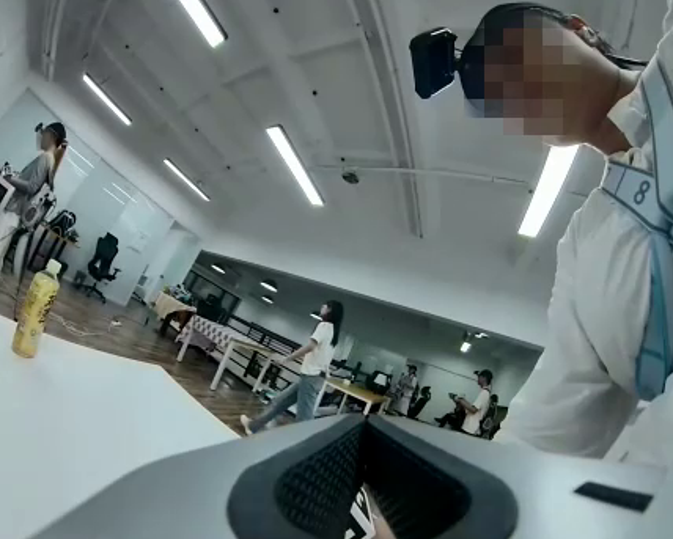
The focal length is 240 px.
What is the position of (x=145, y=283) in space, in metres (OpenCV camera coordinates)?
(-4.679, 0.209, 5.102)

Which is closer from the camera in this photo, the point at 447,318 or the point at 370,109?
the point at 370,109

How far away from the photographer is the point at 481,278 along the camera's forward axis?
9.671ft

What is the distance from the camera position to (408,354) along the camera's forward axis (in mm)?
4546

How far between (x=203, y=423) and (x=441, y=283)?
321.0cm

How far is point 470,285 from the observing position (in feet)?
9.742

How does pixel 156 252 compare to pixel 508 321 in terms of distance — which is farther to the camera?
pixel 156 252

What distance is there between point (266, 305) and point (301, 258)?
2.262 meters

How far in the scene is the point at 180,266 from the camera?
5247mm

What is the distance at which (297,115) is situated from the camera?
9.146ft

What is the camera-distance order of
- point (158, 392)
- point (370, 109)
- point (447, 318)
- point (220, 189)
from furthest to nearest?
point (220, 189) → point (447, 318) → point (370, 109) → point (158, 392)

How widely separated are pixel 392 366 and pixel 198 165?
594.9 cm

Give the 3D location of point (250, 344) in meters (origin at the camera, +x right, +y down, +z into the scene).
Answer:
(-1.100, 0.929, 2.855)

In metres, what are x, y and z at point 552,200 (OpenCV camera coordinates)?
(1.625, -0.597, 1.393)

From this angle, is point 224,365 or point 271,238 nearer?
point 224,365

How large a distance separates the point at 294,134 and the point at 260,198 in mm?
2206

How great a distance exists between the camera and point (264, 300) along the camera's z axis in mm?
5979

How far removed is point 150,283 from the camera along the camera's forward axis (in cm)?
513.8

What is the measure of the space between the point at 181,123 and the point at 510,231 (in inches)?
217.06

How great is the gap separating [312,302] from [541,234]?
460.1 cm

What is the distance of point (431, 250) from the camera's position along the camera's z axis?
343.2cm

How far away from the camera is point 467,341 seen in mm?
4238

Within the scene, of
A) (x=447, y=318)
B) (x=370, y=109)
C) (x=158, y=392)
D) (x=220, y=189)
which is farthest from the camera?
(x=220, y=189)
